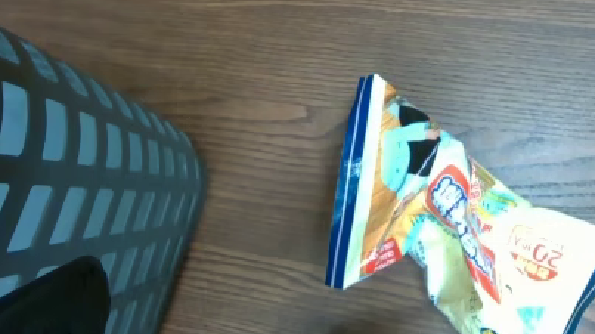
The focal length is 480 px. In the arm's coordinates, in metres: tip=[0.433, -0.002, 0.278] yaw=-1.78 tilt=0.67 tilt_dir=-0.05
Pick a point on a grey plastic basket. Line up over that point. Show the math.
Grey plastic basket: at (39, 173)
Spot straight below the gripper: (390, 238)
Offset right in the image ≈ -0.130 m
Offset up in the image ≈ 0.028 m
Image right, in the arm's axes = (cos(yaw), sin(yaw)) = (cos(-1.78), sin(-1.78)) = (-0.208, -0.978)
Image up, in the arm's axes = (-sin(yaw), cos(yaw)) = (0.978, -0.208)
Move = offset right * image right + offset up * image up = -0.130 * (-0.208, -0.978) + 0.028 * (0.978, -0.208) = (0.054, 0.121) m
Target = tip + move = (0.433, -0.002) + (0.054, 0.121) = (0.487, 0.119) m
Length of the move = sqrt(0.054^2 + 0.121^2) = 0.133 m
Lined up before the move (within 0.02 m)? 0.133 >= 0.02, so no
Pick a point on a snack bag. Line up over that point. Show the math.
Snack bag: at (520, 262)
Spot straight below the gripper: (390, 238)
Offset right in the image ≈ 0.084 m
Offset up in the image ≈ -0.016 m
Image right, in the arm's axes = (cos(yaw), sin(yaw)) = (cos(-1.78), sin(-1.78)) = (-0.208, -0.978)
Image up, in the arm's axes = (-sin(yaw), cos(yaw)) = (0.978, -0.208)
Move = offset right * image right + offset up * image up = 0.084 * (-0.208, -0.978) + (-0.016) * (0.978, -0.208) = (-0.033, -0.079) m
Target = tip + move = (0.433, -0.002) + (-0.033, -0.079) = (0.400, -0.081) m
Length of the move = sqrt((-0.033)^2 + (-0.079)^2) = 0.086 m
Lined up before the move (within 0.02 m)? 0.086 >= 0.02, so no
